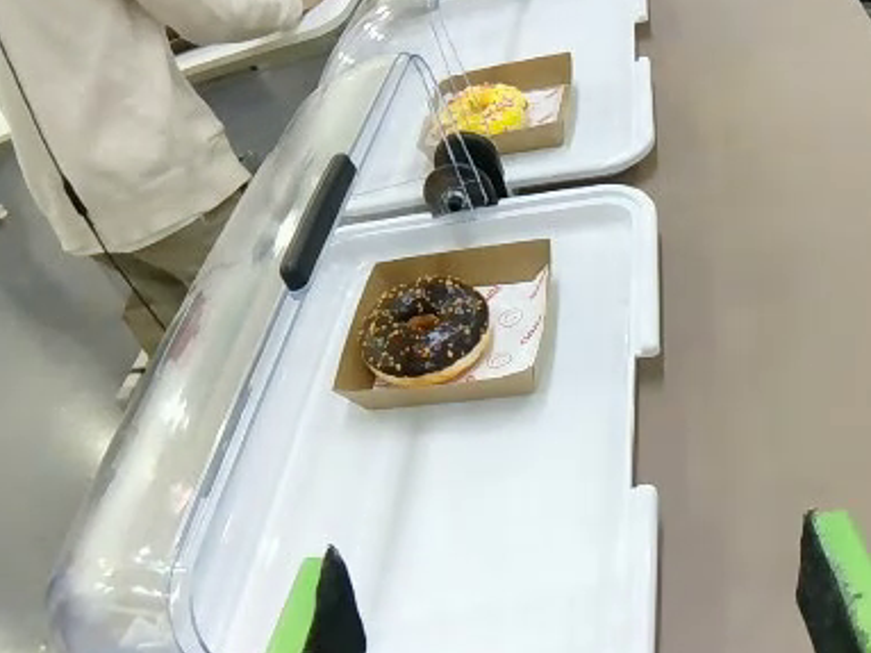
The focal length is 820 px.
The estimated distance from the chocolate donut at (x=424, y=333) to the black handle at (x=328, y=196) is 0.180m.
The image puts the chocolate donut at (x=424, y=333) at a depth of 0.562m.
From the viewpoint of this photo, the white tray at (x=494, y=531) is 0.462m away.
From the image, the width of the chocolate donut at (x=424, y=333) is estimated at 0.091m.
